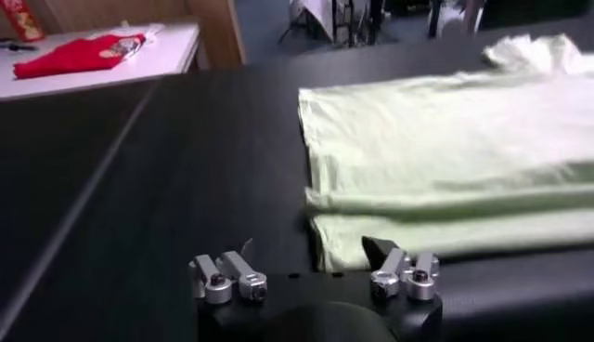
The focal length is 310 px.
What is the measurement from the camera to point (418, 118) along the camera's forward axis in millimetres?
422

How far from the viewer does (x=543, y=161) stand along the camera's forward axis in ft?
1.079

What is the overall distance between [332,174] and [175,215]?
0.179 m

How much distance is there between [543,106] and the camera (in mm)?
415

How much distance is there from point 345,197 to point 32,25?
4.333 feet

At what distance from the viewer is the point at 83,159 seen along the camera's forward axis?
437mm

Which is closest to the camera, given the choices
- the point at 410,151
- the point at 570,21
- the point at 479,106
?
the point at 410,151

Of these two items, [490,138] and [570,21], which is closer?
[490,138]

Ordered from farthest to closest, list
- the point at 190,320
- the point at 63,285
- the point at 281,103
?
the point at 281,103
the point at 63,285
the point at 190,320

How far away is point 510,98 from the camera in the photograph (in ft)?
1.438

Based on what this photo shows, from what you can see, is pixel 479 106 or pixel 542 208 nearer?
pixel 542 208

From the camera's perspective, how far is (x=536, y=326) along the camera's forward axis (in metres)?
0.215

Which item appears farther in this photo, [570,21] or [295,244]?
[570,21]

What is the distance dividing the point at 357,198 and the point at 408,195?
0.164 feet

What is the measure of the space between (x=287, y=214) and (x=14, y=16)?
1.281 metres

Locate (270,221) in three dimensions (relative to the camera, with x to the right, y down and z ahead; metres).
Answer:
(-0.028, 0.050, 0.314)

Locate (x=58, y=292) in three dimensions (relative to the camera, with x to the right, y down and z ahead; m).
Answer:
(-0.216, 0.108, 0.272)

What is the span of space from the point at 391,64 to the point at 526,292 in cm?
45.8

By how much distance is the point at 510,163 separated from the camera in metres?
0.329

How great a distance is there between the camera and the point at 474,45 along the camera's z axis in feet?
2.008

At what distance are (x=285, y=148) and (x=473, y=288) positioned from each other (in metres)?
0.262

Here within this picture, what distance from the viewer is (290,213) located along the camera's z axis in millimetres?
320

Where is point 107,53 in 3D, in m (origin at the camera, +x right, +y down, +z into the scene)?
(-0.489, -0.304, 0.775)
